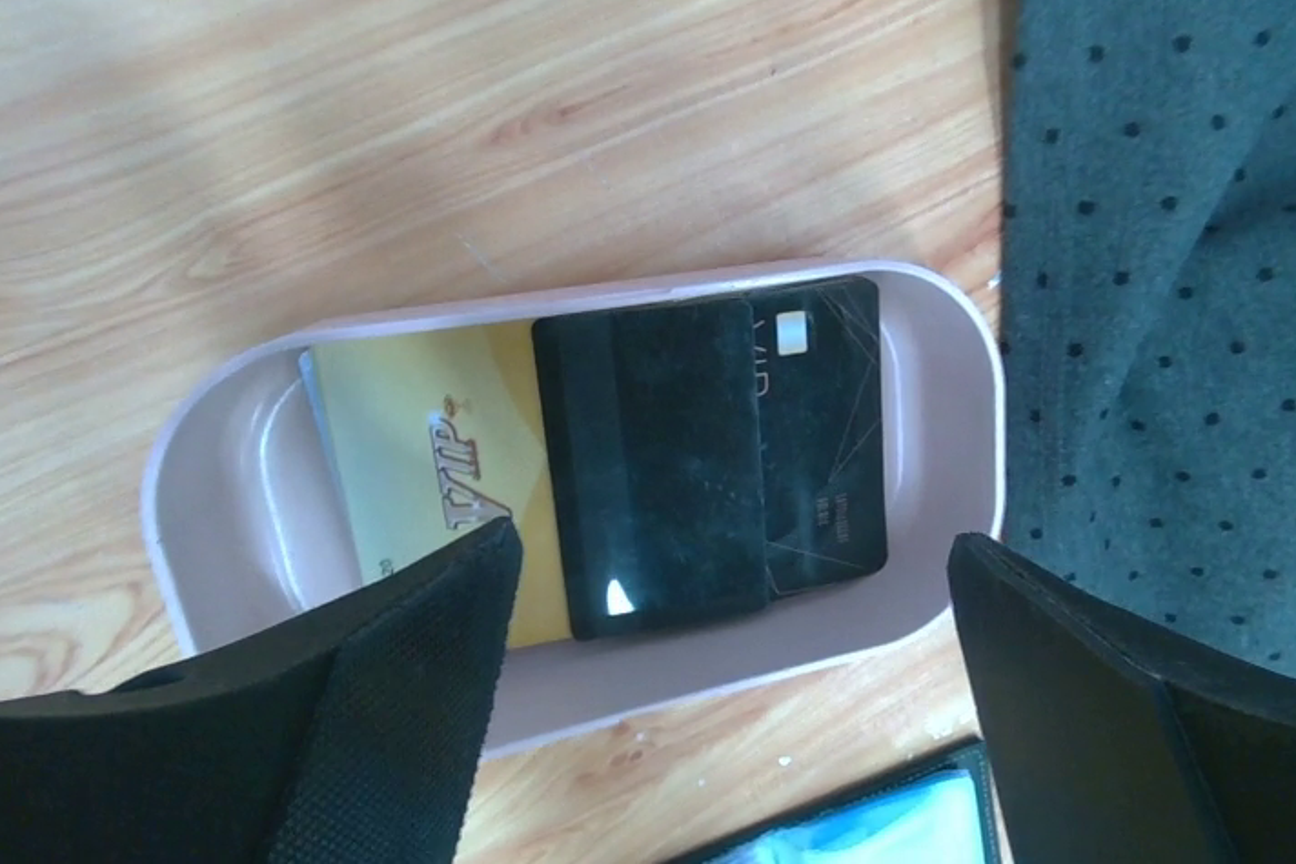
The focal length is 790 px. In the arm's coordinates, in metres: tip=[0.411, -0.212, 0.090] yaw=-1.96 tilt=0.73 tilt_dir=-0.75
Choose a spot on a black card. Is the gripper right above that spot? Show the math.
Black card: at (647, 377)
Going straight down, the gripper lands at: (672, 466)
Error right in the image ≈ -0.006 m
Error up in the image ≈ 0.023 m
Image right, in the arm's axes = (cos(yaw), sin(yaw)) = (cos(-1.96), sin(-1.96)) = (-0.379, -0.925)
Image up, in the arm's axes = (-sin(yaw), cos(yaw)) = (0.925, -0.379)
Move = error right × image right + error up × image up = -0.006 × (-0.379, -0.925) + 0.023 × (0.925, -0.379) = (0.024, -0.003) m
New position = tip + move = (0.411, -0.212) + (0.024, -0.003) = (0.435, -0.215) m
Length of the move = √(0.024² + (-0.003)²) = 0.024 m
Lined up (within 0.02 m)? 0.024 ≥ 0.02, so no
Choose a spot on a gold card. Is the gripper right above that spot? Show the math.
Gold card: at (426, 404)
Going straight down, the gripper lands at: (672, 466)
Error right in the image ≈ -0.058 m
Error up in the image ≈ 0.017 m
Image right, in the arm's axes = (cos(yaw), sin(yaw)) = (cos(-1.96), sin(-1.96)) = (-0.379, -0.925)
Image up, in the arm's axes = (-sin(yaw), cos(yaw)) = (0.925, -0.379)
Move = error right × image right + error up × image up = -0.058 × (-0.379, -0.925) + 0.017 × (0.925, -0.379) = (0.038, 0.047) m
New position = tip + move = (0.411, -0.212) + (0.038, 0.047) = (0.449, -0.165) m
Length of the move = √(0.038² + 0.047²) = 0.060 m
Lined up (within 0.02 m)? 0.060 ≥ 0.02, so no
